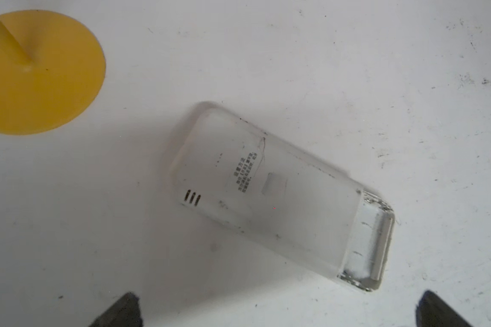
After an up-down flip of the picture, where would the yellow goblet sit relative to the translucent plastic shell: left or right? Return JSON.
Answer: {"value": "left"}
Suppose a robot must pull the yellow goblet, not push it, so it ends up further off-centre in the image. Which side of the yellow goblet should the gripper hold, left or right? Return JSON.
Answer: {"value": "left"}
Rotating the picture 90 degrees counterclockwise, which would sit farther right, the translucent plastic shell or the yellow goblet? Return JSON.
Answer: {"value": "the translucent plastic shell"}
